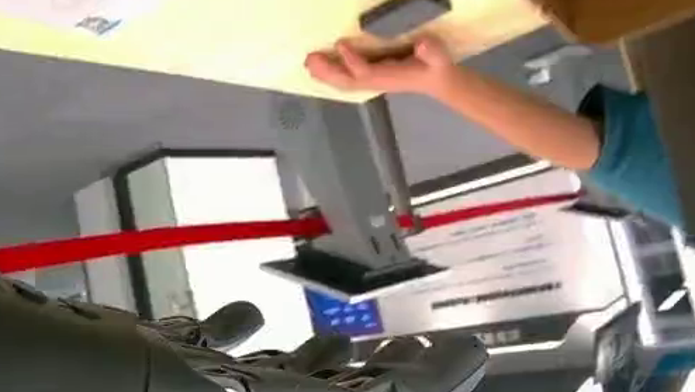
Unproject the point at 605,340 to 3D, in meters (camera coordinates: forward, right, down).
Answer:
(4.749, 2.012, 1.131)

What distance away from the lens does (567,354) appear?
616.0cm

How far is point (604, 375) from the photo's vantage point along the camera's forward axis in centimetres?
460.6

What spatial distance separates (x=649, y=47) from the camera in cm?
35.3

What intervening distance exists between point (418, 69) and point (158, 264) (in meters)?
3.233

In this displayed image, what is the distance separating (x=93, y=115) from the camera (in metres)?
2.799

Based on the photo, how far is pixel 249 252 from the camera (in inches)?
146.26

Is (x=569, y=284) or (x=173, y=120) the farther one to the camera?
(x=569, y=284)

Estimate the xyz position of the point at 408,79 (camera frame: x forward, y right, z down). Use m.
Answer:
(0.652, 0.065, -0.125)

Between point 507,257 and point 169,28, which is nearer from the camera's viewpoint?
point 169,28

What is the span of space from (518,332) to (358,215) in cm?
565.8

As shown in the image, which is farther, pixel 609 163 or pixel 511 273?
pixel 511 273

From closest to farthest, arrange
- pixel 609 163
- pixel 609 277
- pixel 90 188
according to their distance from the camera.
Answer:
pixel 609 163, pixel 90 188, pixel 609 277

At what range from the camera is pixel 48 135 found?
2.919 m

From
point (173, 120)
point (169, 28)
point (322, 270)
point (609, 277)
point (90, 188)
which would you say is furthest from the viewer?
point (609, 277)

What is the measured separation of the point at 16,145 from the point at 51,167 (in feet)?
1.686

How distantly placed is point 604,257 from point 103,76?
5.536 m

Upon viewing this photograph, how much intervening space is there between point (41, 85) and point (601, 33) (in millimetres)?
2468

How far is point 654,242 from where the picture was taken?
6.119 metres

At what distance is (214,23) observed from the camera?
0.494 meters

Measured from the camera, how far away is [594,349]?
4.669 m

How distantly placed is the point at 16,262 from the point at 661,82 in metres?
1.063

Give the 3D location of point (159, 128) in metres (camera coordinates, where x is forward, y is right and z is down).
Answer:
(3.222, -0.999, -0.359)
